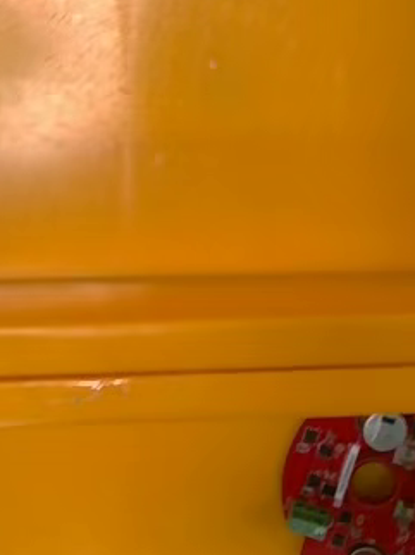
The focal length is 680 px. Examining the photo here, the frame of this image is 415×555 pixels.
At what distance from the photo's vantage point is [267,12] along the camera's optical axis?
0.252m

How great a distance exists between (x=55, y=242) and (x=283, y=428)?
0.380 feet

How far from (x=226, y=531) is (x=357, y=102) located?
0.590 feet

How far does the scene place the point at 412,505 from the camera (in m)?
0.265

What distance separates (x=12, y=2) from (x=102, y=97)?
0.043 metres

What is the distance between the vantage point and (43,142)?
0.257 metres

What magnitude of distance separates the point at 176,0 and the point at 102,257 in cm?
9.5

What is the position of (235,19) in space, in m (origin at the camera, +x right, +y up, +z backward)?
(0.010, 0.091, -0.252)

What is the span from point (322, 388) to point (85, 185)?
11.9cm

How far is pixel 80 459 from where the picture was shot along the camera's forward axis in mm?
272

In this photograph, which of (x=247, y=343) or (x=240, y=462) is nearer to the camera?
(x=247, y=343)

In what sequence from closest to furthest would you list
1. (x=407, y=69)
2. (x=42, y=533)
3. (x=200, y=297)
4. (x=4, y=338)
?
(x=4, y=338), (x=200, y=297), (x=407, y=69), (x=42, y=533)

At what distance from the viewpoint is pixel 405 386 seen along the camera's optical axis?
20.4 cm

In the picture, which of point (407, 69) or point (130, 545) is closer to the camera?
point (407, 69)

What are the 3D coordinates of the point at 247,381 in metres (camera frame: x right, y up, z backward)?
(0.012, -0.032, -0.204)

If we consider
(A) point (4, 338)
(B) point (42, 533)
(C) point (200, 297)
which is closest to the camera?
(A) point (4, 338)

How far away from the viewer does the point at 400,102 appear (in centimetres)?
25.7

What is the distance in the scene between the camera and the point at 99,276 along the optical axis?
26.4 centimetres

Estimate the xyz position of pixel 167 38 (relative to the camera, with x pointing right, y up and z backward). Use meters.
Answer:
(-0.014, 0.084, -0.253)

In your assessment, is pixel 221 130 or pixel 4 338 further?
pixel 221 130

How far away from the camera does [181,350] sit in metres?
0.202

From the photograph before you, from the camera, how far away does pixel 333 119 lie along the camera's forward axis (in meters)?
0.257

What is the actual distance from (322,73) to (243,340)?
11.2 cm
